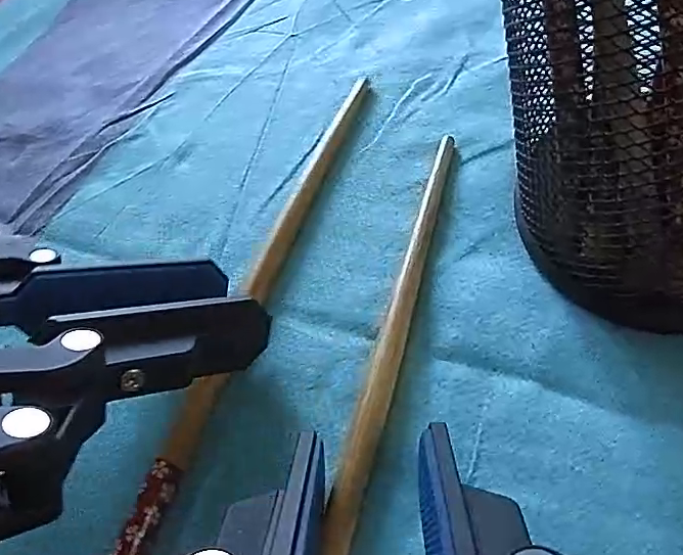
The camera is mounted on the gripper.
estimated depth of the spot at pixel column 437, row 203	159 mm
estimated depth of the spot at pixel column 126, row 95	243 mm
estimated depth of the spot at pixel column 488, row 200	157 mm
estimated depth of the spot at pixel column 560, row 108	104 mm
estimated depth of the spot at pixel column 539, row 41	98 mm
